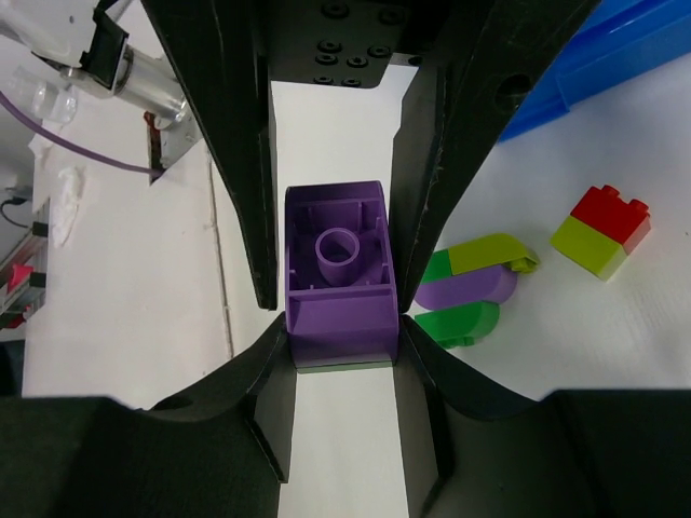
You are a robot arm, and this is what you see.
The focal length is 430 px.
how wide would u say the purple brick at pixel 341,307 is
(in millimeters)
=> Something like 32 millimeters.
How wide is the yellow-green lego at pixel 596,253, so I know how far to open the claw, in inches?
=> It's about 0.8 inches across.
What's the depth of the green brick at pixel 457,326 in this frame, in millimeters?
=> 265 millimeters.
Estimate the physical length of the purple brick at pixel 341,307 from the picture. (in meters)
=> I'd guess 0.058 meters.
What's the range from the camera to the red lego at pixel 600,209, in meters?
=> Roughly 0.226 meters from the viewpoint.
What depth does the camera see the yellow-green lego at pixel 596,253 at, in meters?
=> 0.224 meters or so.
